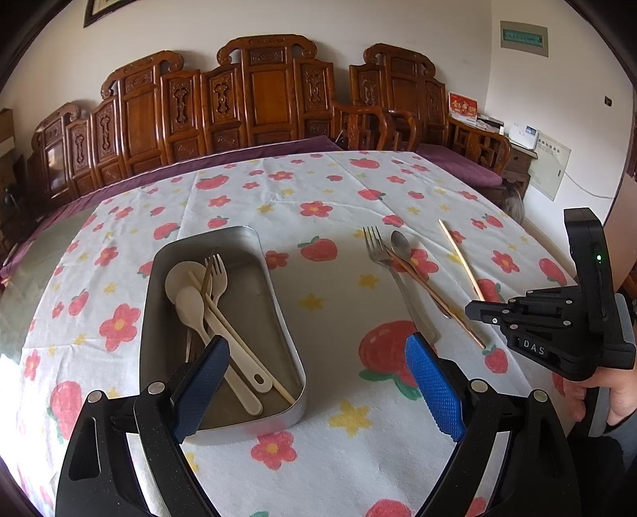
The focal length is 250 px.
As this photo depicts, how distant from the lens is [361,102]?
1.126 meters

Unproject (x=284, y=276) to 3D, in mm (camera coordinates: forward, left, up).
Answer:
(285, 39, -7)

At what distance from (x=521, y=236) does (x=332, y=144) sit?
939mm

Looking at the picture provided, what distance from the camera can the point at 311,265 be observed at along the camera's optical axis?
30.0 cm

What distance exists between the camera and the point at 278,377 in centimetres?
19.6

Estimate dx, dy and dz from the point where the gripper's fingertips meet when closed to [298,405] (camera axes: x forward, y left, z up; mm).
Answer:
(6, 12, -49)

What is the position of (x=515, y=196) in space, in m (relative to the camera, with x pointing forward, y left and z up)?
(1.265, -1.409, 0.529)

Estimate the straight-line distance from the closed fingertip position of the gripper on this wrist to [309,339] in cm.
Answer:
9.9

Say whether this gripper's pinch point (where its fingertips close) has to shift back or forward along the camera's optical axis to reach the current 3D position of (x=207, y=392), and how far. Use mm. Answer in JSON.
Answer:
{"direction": "back", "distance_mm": 49}

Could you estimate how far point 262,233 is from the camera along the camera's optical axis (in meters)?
0.347

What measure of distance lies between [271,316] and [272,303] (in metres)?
0.016

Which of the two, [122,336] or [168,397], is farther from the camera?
[122,336]

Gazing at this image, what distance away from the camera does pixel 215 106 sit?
3.112ft

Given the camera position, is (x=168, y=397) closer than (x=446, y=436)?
Yes

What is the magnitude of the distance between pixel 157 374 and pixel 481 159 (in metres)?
1.616

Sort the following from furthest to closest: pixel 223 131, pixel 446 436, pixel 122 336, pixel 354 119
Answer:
pixel 223 131
pixel 354 119
pixel 122 336
pixel 446 436

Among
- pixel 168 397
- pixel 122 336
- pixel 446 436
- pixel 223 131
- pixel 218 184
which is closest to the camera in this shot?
pixel 168 397

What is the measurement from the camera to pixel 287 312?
0.248 metres

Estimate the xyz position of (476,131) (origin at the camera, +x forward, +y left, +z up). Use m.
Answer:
(1.042, -0.931, 0.816)

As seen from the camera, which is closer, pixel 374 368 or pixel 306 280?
pixel 374 368

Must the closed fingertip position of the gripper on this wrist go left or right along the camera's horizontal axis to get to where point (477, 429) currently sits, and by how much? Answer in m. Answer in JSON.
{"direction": "right", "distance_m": 0.045}

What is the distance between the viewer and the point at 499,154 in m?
0.969

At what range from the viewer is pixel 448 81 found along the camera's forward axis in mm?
1147

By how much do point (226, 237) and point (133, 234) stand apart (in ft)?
0.837

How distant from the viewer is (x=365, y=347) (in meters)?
0.219

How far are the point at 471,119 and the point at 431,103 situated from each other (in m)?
0.378

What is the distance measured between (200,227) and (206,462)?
0.334m
